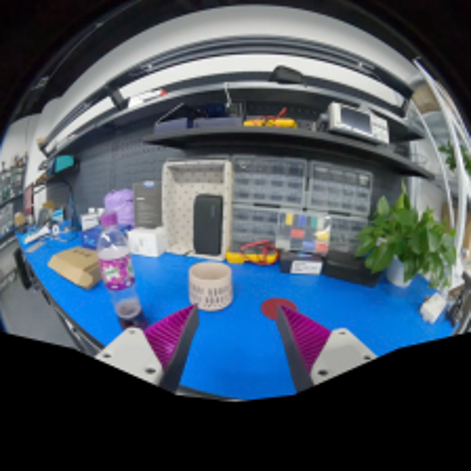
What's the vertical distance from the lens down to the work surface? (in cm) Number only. 27.9
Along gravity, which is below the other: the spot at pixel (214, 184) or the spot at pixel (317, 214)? spot at pixel (317, 214)
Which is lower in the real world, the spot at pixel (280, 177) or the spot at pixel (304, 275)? spot at pixel (304, 275)
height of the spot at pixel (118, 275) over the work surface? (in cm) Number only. 14.4
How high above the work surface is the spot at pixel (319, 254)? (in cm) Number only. 5.2
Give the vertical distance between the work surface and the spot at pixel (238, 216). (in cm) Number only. 14.9
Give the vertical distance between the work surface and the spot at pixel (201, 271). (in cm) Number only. 6.7
